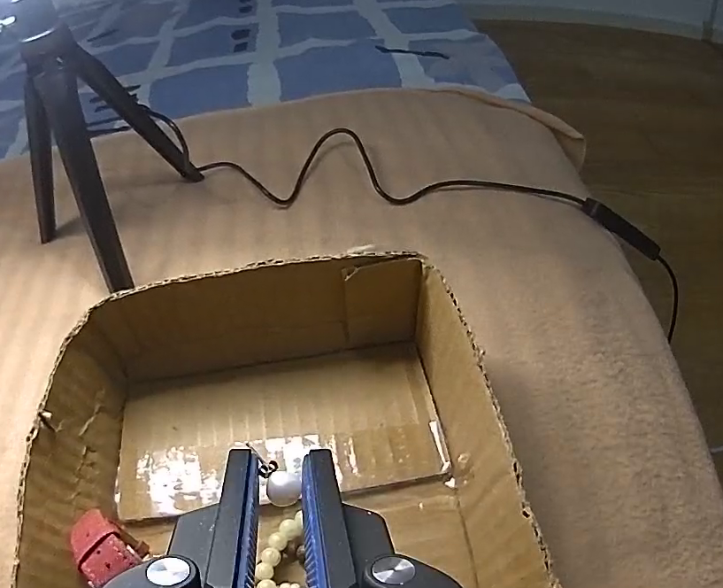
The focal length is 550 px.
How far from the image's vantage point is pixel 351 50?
576mm

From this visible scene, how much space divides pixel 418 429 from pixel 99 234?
21.6 cm

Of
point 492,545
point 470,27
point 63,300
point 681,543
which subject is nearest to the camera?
point 492,545

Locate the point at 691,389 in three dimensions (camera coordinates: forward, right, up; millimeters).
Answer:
(632, 451, -118)

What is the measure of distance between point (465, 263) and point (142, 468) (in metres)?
0.216

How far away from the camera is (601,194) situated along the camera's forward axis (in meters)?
0.913

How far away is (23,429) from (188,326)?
4.75 inches

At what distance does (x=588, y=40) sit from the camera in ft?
4.580

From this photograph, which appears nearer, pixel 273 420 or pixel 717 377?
pixel 273 420

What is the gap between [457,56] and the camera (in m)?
0.555

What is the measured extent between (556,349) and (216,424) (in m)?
0.183

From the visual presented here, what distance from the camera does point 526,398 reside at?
26.5cm

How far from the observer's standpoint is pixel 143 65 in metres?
0.616

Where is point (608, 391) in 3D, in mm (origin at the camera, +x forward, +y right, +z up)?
(266, 133, -49)

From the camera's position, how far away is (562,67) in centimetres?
126.2

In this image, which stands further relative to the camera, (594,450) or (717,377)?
(717,377)

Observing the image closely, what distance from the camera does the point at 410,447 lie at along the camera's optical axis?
0.239 metres

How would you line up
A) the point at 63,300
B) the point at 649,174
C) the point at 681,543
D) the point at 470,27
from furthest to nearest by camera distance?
the point at 649,174 > the point at 470,27 > the point at 63,300 > the point at 681,543

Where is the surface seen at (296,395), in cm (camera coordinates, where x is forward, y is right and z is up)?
(26.1, -3.1, -4.9)

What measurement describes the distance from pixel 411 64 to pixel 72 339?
454 mm

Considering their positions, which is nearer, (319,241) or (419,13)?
(319,241)

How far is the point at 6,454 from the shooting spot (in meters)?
0.244

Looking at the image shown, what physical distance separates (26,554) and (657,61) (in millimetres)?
1716
